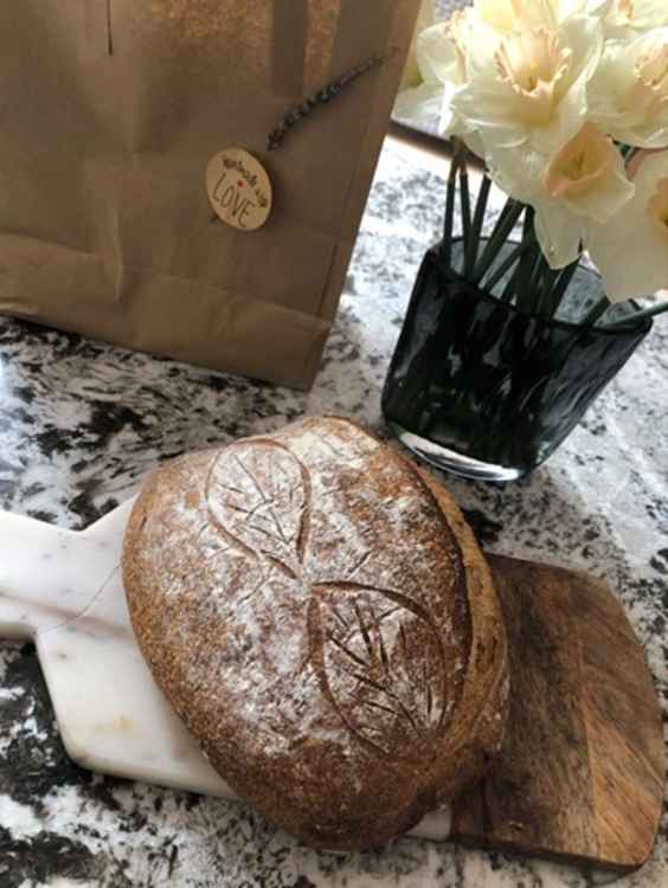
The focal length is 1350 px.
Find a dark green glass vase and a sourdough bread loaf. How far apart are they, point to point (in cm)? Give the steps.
Dark green glass vase: at (496, 372), depth: about 82.2 cm
Sourdough bread loaf: at (319, 629), depth: about 65.8 cm
Gap across the image: about 17.1 cm
Depth gap = 82.2 - 65.8 = 16.4 cm
Total distance = sqrt(gap across the image^2 + depth gap^2) = sqrt(17.1^2 + 16.4^2) = 23.7 cm
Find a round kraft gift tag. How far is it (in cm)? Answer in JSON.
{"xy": [239, 190], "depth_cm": 80.9}
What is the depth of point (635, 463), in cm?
97.3
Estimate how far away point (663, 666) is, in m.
0.824
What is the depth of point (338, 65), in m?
0.759
